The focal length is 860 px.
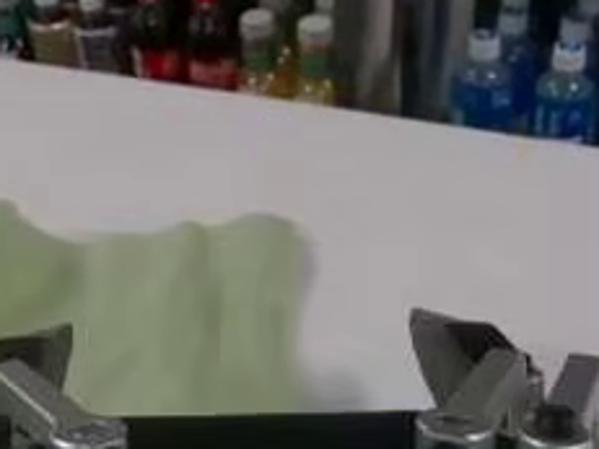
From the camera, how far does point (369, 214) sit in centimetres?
30.8

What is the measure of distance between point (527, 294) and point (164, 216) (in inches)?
5.02

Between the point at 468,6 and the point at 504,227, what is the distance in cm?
63.0

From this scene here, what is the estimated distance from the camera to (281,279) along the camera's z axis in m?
0.282

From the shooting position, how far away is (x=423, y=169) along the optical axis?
1.076 feet

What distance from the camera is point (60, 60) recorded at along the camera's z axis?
105.0cm

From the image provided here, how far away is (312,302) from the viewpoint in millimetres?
275

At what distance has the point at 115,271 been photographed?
28.7 cm

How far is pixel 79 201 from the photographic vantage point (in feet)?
1.055

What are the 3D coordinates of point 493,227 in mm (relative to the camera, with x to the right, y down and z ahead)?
(65, 0, 301)

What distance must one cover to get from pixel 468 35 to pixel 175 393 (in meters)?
0.732

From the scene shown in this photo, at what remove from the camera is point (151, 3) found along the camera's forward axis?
38.74 inches

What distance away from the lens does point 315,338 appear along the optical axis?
26.3 centimetres

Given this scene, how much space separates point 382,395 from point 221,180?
11.7 cm

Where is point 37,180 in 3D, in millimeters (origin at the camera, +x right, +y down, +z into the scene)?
(-105, -18, 334)

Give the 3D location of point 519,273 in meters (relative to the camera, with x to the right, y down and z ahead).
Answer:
(0.069, 0.015, 0.282)

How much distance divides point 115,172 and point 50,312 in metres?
0.079
